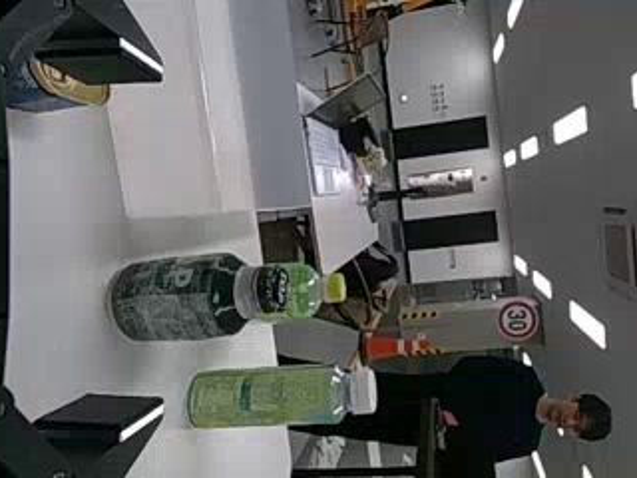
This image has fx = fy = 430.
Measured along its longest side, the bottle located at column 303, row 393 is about seven inches.
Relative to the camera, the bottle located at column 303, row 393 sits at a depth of sixteen inches.
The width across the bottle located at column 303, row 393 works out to two inches.
